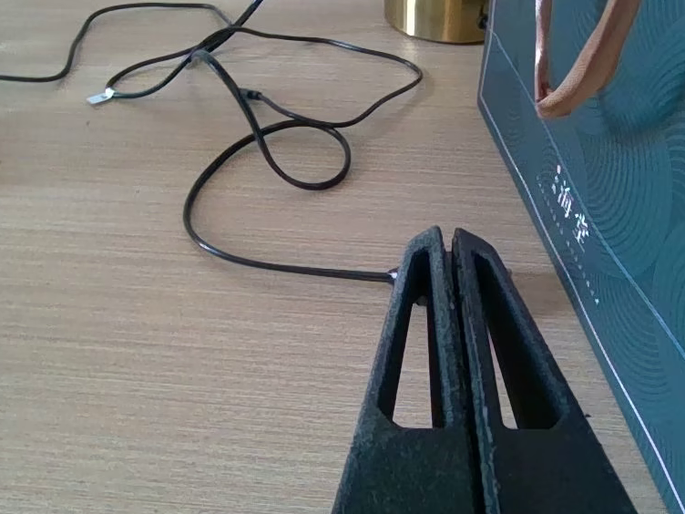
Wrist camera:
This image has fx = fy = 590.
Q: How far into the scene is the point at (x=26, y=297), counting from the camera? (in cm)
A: The distance between the lens and the point at (x=26, y=297) is 31.5 centimeters.
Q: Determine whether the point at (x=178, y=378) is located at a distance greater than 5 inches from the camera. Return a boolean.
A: true
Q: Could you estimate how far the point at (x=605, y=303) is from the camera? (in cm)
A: The z-distance from the camera to the point at (x=605, y=303) is 24.5 centimeters.
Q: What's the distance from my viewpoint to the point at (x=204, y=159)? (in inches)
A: The estimated depth of the point at (x=204, y=159) from the camera is 15.3 inches.
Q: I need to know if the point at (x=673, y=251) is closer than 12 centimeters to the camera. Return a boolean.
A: false
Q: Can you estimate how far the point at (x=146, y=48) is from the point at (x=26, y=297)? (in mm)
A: As the crow flies, the point at (x=26, y=297) to the point at (x=146, y=48) is 264 millimeters.
